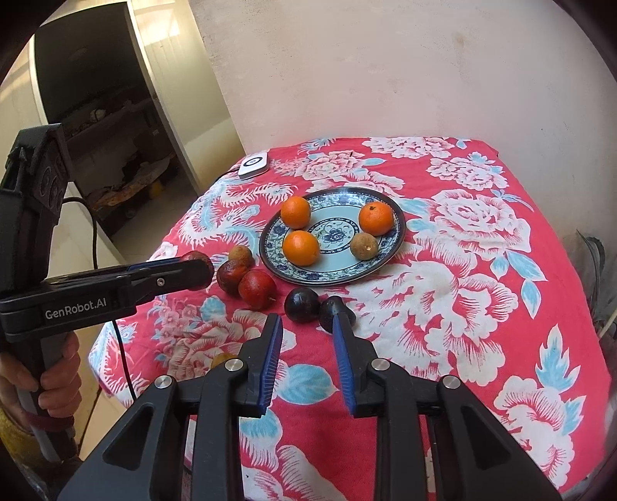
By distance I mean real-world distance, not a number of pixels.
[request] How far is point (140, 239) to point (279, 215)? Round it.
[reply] approximately 2.14 m
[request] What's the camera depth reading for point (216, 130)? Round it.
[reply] approximately 1.51 m
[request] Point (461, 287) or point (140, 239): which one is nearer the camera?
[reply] point (461, 287)
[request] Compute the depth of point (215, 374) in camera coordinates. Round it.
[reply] approximately 0.07 m
